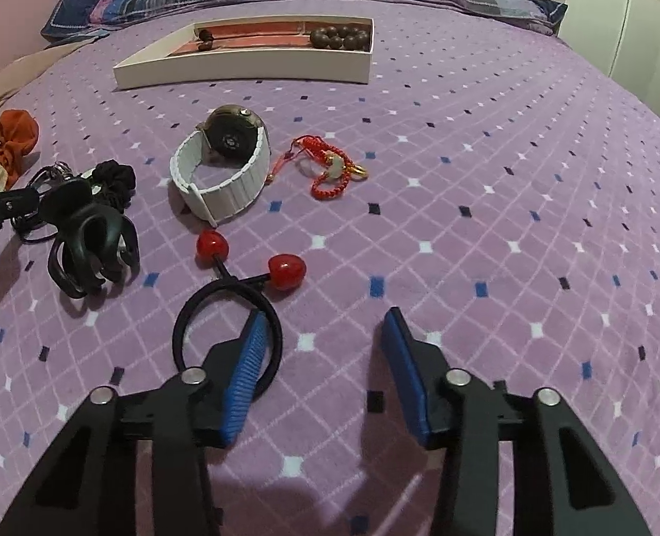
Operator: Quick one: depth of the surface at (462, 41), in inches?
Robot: 19 in
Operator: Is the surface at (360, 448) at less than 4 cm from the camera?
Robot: no
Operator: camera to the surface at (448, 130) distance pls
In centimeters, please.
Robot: 23 cm
